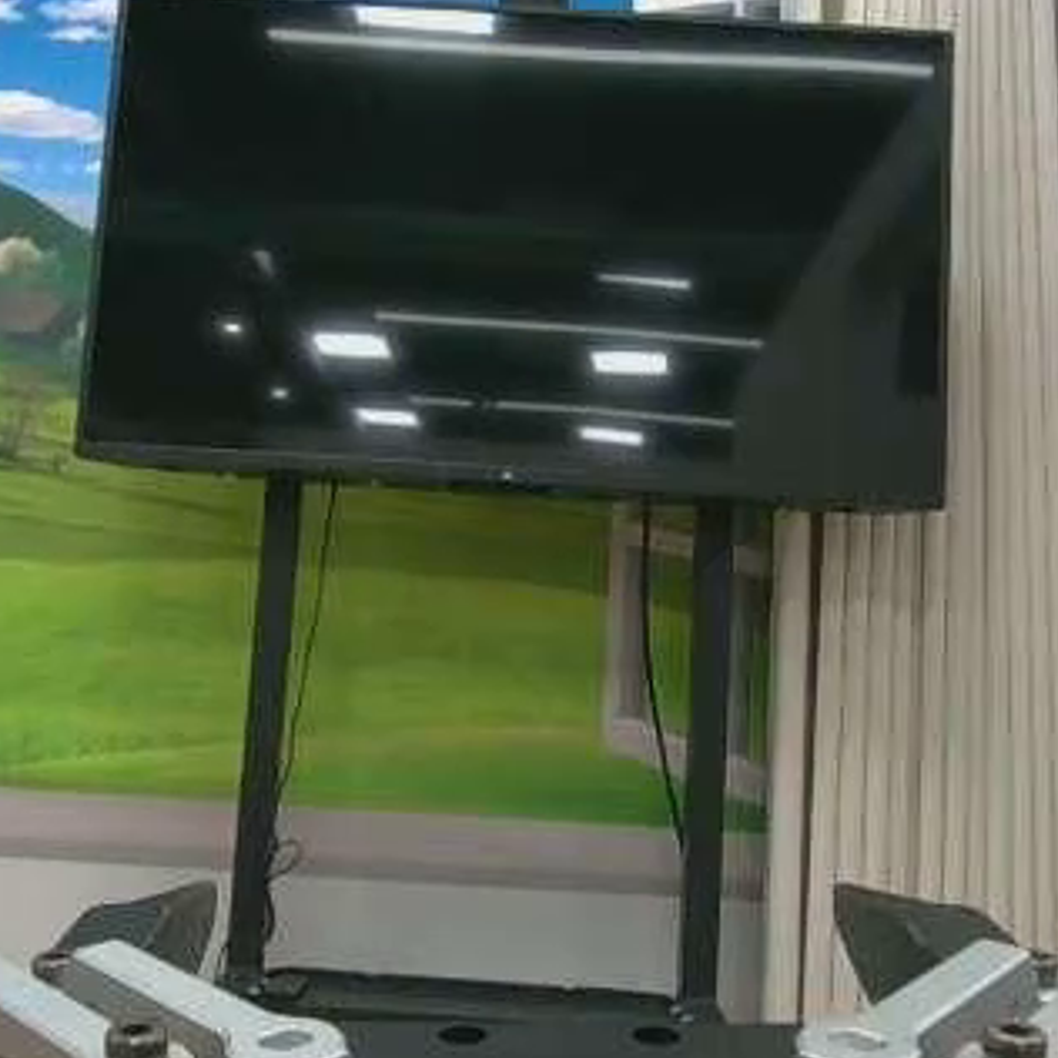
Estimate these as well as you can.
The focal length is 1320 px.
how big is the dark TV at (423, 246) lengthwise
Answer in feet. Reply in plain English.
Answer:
I'd say 3.1 ft.
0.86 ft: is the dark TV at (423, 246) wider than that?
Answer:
Yep
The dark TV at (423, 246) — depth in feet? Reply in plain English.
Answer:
Looks like 4.8 ft.
